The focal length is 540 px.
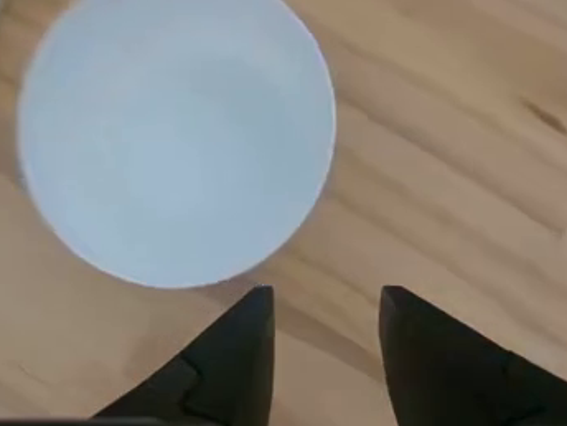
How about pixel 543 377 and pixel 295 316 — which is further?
pixel 295 316

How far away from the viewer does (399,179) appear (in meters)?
0.311

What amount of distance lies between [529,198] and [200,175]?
19.1cm

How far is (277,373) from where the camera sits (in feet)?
1.033

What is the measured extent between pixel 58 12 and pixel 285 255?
204mm

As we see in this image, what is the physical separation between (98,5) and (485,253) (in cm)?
24.8

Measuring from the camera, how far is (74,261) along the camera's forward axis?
0.326m

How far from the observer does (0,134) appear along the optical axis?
331 millimetres

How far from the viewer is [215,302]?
0.318 meters

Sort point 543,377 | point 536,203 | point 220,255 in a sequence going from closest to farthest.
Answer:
point 543,377
point 220,255
point 536,203

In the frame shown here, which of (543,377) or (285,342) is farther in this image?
(285,342)

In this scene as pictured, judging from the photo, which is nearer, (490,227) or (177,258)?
(177,258)

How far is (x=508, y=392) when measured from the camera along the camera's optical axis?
0.065 meters

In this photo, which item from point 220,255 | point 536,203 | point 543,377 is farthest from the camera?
point 536,203

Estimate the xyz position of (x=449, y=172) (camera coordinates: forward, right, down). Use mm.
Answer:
(309, 95, -23)

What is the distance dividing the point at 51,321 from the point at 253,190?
0.154 metres

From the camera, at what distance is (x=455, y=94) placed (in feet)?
1.015

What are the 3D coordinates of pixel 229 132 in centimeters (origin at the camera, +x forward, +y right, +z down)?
(31.4, -3.1, -4.7)

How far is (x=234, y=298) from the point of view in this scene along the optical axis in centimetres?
31.8

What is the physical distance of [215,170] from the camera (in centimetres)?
31.4

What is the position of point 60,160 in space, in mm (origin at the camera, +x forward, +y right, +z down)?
(282, -117, -27)

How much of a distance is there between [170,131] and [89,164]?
51 millimetres

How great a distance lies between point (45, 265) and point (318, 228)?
169 millimetres
